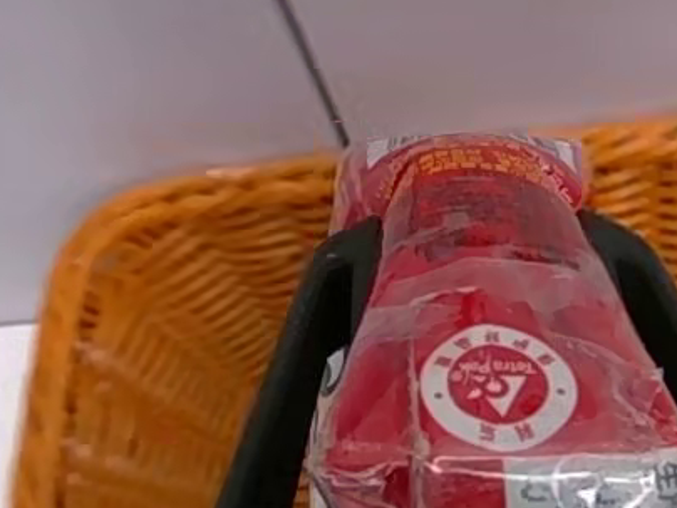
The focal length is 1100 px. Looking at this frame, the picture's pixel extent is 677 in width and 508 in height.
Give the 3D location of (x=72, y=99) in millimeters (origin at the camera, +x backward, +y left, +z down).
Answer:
(-283, 67, -39)

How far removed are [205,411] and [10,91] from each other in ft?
0.37

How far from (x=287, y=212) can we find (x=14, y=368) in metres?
0.17

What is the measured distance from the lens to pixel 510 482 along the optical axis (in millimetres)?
76

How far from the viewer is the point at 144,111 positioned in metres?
0.29

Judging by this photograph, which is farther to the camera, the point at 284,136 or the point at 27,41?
the point at 284,136

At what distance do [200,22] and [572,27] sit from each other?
85 mm

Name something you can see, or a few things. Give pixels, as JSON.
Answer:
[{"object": "carton", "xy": [510, 430]}]

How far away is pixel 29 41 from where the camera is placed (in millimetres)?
262

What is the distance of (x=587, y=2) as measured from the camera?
24.5cm

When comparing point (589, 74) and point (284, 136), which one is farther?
point (284, 136)

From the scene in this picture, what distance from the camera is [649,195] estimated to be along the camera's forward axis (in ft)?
0.93

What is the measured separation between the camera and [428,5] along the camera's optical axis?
247mm

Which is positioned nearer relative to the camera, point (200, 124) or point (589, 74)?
point (589, 74)

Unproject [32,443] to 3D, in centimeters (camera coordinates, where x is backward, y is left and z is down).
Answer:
(-28.4, 7.9, 4.9)

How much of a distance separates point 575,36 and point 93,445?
163 millimetres

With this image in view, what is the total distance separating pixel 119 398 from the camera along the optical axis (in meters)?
0.31

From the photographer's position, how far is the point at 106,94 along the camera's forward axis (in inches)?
11.05
